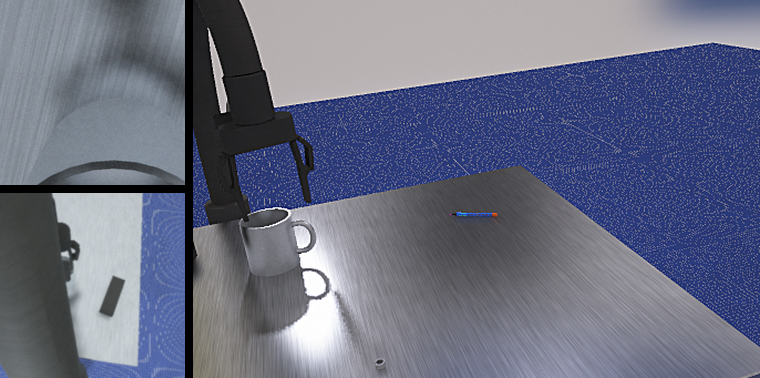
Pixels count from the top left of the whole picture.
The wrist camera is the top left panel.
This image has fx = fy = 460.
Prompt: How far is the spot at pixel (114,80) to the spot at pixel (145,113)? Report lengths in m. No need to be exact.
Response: 0.03 m or so.

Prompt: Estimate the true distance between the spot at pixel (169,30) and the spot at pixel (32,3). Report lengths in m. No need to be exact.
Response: Around 0.07 m.

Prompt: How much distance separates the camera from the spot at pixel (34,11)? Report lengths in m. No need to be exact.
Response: It's about 0.23 m away.

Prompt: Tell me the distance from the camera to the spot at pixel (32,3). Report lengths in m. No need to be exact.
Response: Depth: 0.23 m.

